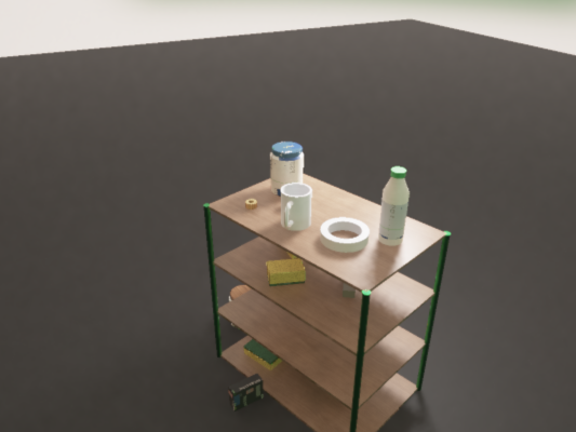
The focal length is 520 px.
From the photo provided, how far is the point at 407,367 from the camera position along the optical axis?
1475mm

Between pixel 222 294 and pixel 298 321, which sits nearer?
pixel 298 321

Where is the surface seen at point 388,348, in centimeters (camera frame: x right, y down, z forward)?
(25.5, 33.6, 130.3)

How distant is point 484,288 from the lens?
1794 millimetres

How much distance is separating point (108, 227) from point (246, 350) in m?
0.963

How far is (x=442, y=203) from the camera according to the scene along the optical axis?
2.344m

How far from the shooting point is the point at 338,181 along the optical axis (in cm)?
253.4

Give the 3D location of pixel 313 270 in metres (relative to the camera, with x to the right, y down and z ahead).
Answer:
(0.066, 0.139, 1.315)

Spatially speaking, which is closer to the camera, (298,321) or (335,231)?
(335,231)

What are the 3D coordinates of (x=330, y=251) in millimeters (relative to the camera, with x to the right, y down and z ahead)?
(89, 75, 1096)

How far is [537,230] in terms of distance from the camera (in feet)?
7.016

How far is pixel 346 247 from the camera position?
1.086 metres

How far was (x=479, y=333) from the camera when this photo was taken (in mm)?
1599

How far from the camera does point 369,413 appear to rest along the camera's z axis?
133.0 cm

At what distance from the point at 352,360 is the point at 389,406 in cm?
19.6

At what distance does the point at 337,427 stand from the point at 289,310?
356 mm

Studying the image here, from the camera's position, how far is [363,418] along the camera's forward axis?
131.5cm

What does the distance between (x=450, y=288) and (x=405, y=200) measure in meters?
0.847

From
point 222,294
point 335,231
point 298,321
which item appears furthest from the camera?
point 222,294

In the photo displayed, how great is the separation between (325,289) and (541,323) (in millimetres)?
841

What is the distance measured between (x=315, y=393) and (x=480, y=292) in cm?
74.4

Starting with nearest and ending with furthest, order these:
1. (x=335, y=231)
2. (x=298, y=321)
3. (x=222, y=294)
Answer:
(x=335, y=231), (x=298, y=321), (x=222, y=294)
